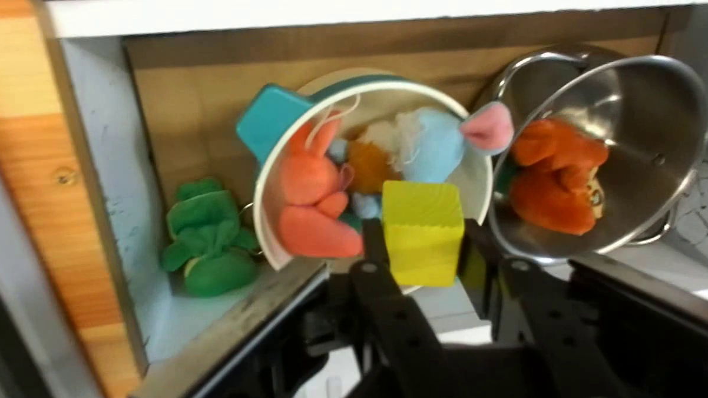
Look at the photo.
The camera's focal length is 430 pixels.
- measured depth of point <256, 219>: 202 millimeters
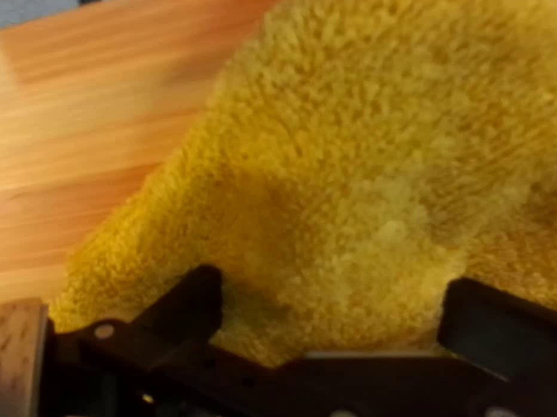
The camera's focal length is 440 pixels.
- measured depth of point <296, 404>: 74 millimeters
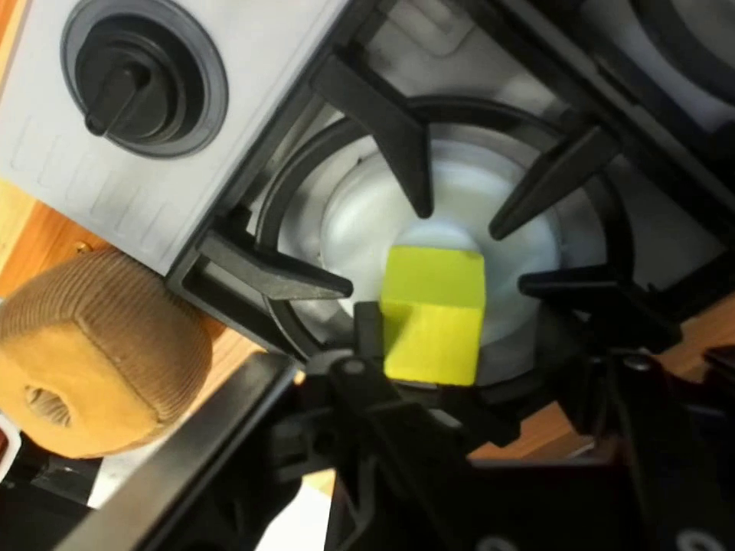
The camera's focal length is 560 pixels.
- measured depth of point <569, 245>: 165 millimeters
